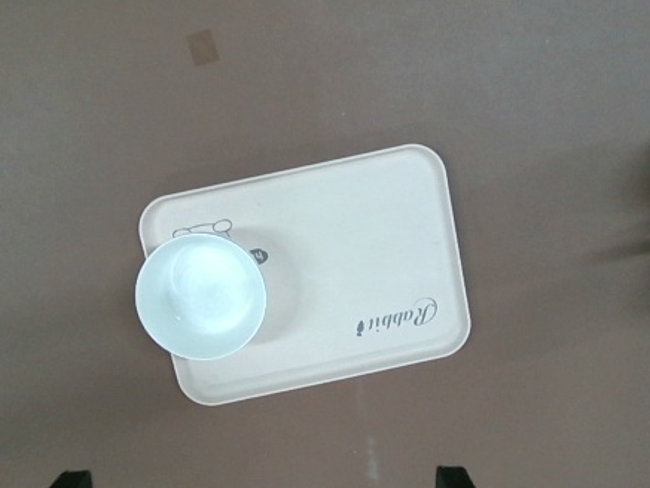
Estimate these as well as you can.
estimated depth of point [438, 311]: 23.5 inches
viewer distance to point [424, 334]: 23.6 inches
sensor-to-point [27, 176] distance: 21.7 inches
depth at point [481, 457]: 24.6 inches
point [85, 286] depth (from camera): 22.4 inches
point [168, 298] observed depth: 22.0 inches
